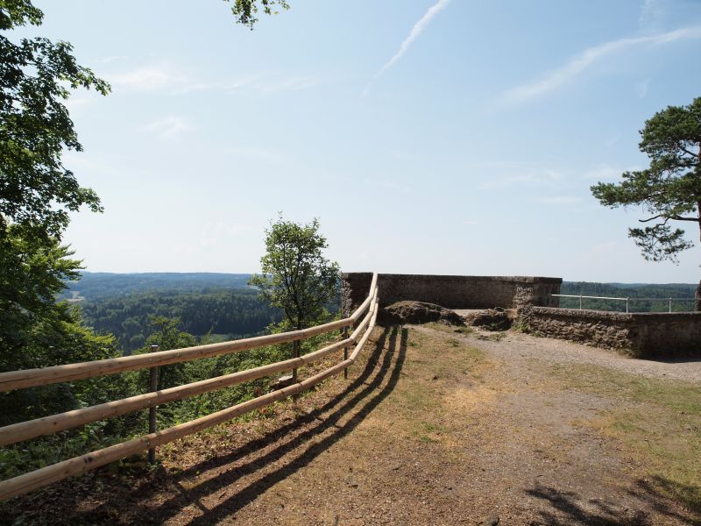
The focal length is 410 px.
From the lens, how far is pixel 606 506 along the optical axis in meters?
4.19

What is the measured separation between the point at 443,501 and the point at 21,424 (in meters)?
3.83

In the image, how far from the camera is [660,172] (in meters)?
18.3

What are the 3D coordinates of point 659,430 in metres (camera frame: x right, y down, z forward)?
(4.82, 2.62, 6.34)

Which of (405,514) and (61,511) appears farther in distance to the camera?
(405,514)

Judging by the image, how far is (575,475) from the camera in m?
4.86

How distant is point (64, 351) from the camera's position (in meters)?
13.9

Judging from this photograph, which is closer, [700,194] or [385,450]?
[385,450]

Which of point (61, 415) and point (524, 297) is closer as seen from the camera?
point (61, 415)

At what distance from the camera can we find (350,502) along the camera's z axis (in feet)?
13.5

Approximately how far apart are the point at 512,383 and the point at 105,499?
25.2ft

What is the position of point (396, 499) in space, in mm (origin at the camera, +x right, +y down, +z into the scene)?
(477, 2446, 4203)

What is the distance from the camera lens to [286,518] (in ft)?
12.3

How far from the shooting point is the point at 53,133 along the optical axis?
1165 centimetres

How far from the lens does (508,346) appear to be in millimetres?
12172

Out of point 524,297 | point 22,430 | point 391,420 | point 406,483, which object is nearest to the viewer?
point 22,430

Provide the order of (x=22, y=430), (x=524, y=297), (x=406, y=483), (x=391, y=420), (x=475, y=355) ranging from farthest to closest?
(x=524, y=297) → (x=475, y=355) → (x=391, y=420) → (x=406, y=483) → (x=22, y=430)

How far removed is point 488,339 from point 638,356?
13.3ft

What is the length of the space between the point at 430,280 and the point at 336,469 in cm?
1268

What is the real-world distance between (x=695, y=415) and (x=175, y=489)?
8376 mm

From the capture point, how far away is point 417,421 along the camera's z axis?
6.38 m

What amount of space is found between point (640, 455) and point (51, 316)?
1736cm

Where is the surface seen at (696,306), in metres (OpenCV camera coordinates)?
(14.26, 1.79, 16.73)
